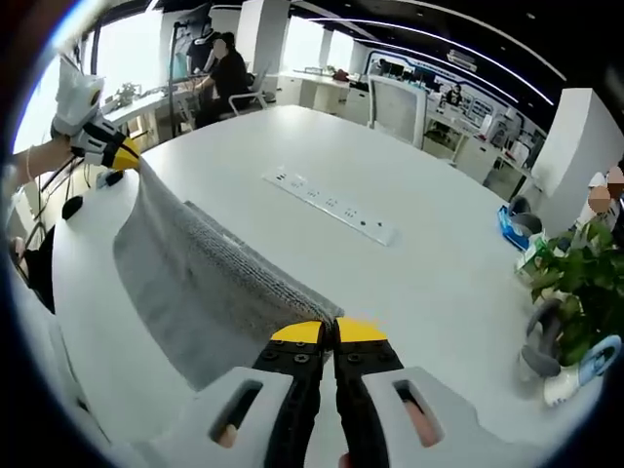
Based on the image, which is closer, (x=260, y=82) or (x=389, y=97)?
(x=389, y=97)

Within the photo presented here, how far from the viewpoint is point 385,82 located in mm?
810

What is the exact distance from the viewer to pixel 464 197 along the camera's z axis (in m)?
0.525

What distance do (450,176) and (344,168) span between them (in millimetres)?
419

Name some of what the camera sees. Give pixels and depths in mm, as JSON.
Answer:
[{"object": "white power strip", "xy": [331, 206], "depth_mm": 379}, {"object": "towel", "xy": [186, 283], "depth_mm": 201}]

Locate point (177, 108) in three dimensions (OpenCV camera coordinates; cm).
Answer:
(-160.9, -132.5, 157.4)

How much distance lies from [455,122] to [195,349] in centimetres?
327.8

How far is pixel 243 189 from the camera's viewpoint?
37.7 cm

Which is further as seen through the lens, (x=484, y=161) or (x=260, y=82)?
(x=484, y=161)

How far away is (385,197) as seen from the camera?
0.433 meters

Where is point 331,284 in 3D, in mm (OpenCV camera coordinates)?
(12, 75, 265)

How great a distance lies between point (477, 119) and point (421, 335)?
6.857m

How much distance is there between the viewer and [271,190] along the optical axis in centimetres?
38.6

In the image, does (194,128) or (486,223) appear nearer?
(486,223)

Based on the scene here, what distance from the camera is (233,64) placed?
1308mm

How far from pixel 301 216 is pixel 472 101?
690.9 cm

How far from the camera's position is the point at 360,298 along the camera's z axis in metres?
0.255

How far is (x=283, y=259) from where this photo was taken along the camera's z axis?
28.0cm
